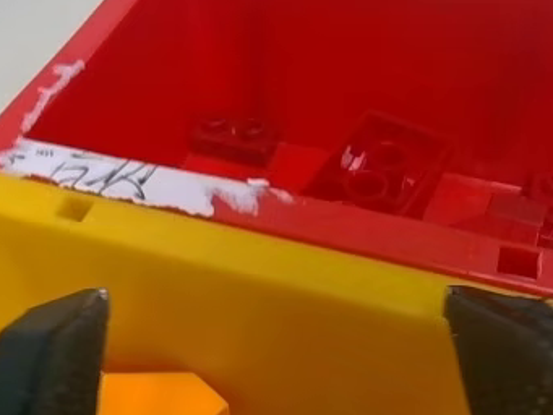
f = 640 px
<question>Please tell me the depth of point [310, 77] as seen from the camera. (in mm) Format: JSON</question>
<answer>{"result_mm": 223}</answer>
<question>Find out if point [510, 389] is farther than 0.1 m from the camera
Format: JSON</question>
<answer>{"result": false}</answer>
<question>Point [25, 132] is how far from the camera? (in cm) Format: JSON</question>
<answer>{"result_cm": 15}</answer>
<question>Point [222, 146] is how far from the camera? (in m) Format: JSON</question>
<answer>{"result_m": 0.24}</answer>
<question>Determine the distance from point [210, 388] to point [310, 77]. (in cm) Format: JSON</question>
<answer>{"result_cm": 12}</answer>
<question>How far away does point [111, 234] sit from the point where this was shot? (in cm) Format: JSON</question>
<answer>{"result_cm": 13}</answer>
